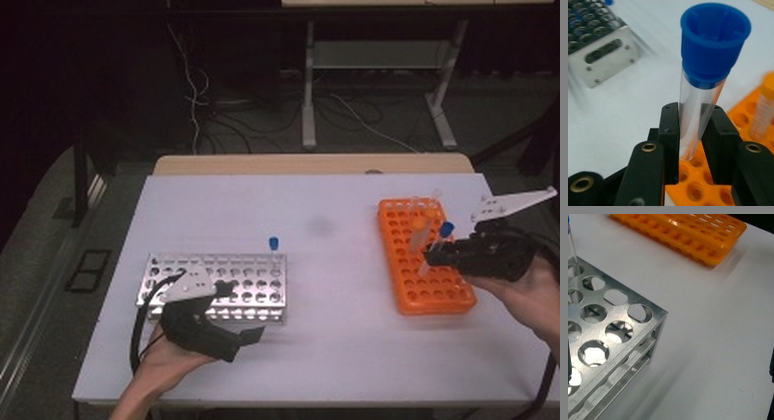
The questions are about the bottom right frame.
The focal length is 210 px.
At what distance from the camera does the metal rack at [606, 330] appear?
5.5 in
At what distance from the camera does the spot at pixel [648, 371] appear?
8.1 in
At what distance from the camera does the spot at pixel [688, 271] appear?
13.3 in
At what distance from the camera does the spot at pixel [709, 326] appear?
10.6 in
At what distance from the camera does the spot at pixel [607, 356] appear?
4.9 in
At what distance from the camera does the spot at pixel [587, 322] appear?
5.5 in
